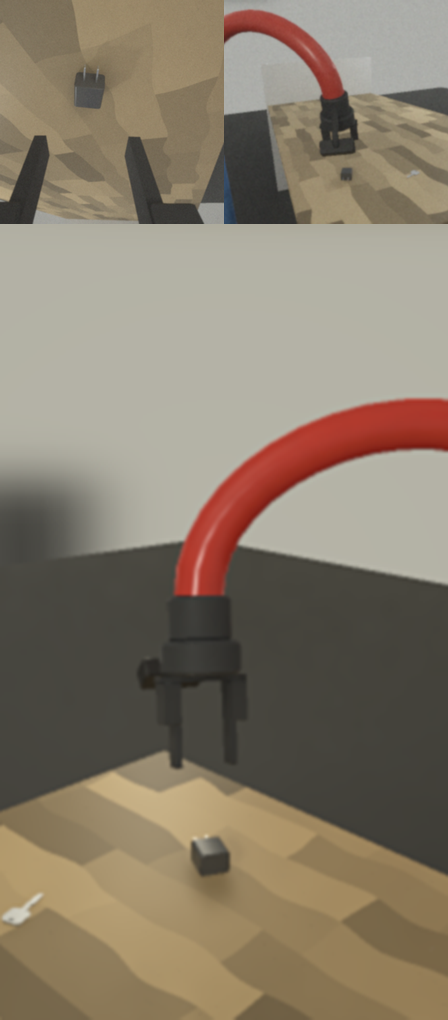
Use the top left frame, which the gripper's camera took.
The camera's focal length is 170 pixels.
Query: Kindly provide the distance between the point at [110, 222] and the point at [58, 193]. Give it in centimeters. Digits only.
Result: 73.3
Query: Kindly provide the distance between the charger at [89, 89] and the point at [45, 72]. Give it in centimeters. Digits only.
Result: 5.5
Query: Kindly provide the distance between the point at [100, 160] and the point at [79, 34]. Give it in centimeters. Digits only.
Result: 28.2
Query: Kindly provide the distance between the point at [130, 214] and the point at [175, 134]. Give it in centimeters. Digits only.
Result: 83.2
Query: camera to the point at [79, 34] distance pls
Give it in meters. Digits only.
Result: 0.148
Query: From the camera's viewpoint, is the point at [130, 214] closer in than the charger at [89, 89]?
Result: No
